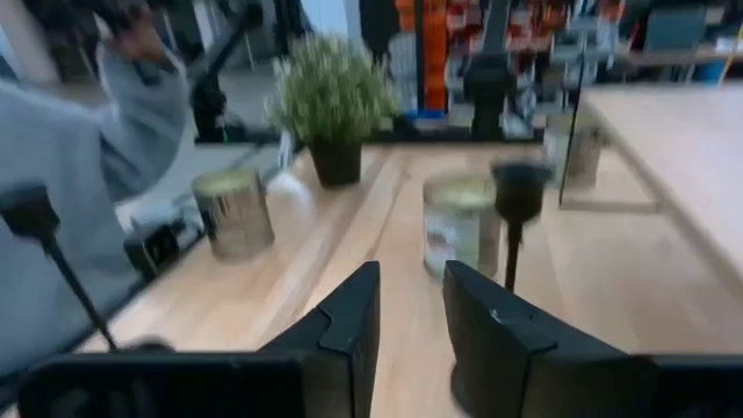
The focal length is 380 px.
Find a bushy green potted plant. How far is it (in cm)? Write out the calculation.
Pixel: (331, 103)
Endpoints: (307, 145), (360, 44)
Apparent size = √((360 − 307)² + (145 − 44)²) = 114 px
True size ≈ 15.3 cm
Distance from the camera = focal length × true size ÷ apparent size = 380 × 15.3 ÷ 114 = 51.0 cm
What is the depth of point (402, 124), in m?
0.740
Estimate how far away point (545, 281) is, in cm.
36.6
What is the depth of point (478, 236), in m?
0.341
